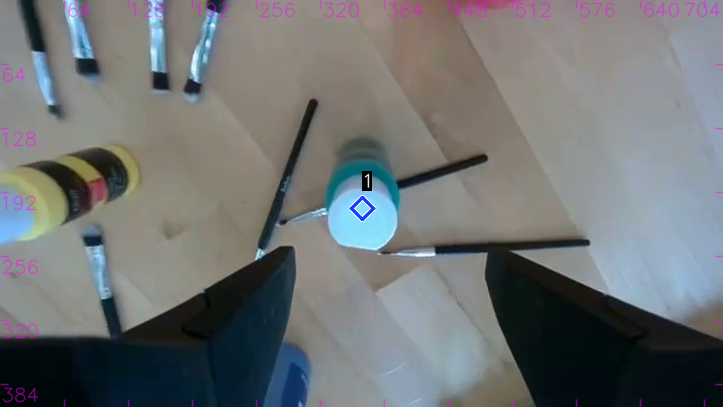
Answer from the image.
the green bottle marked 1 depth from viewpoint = 5.6 inches.
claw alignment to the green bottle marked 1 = 0.4 inches to the left, 0.1 inches up.
